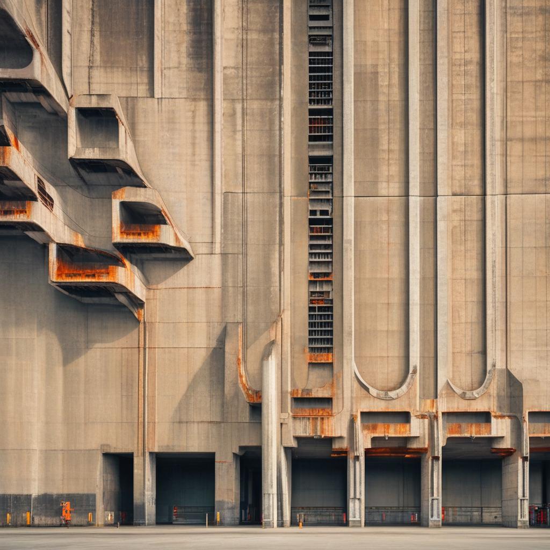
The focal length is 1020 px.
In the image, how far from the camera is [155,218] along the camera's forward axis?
2427 inches

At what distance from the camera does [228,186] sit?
6178 centimetres

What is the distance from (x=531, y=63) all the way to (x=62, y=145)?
29.0 m

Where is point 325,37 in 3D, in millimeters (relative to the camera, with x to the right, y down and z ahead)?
(3127, -14610, 62656)

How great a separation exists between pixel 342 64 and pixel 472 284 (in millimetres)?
15555

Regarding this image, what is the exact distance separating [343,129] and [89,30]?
16.5m

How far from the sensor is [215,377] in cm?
6081

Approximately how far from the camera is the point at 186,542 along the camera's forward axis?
137 ft

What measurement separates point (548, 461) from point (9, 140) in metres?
39.6

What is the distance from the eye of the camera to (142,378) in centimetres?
6059

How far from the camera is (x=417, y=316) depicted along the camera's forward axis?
201 feet

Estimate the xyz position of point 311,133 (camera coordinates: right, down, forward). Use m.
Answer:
(2.25, -8.67, 62.28)

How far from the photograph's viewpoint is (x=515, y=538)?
45.4 meters

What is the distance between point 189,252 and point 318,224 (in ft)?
26.5

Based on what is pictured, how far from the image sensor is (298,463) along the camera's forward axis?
68.1m

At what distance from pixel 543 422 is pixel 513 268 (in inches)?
368

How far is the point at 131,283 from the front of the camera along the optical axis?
59.1 m

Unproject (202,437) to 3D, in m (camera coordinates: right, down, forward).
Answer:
(-4.32, 9.64, 60.31)
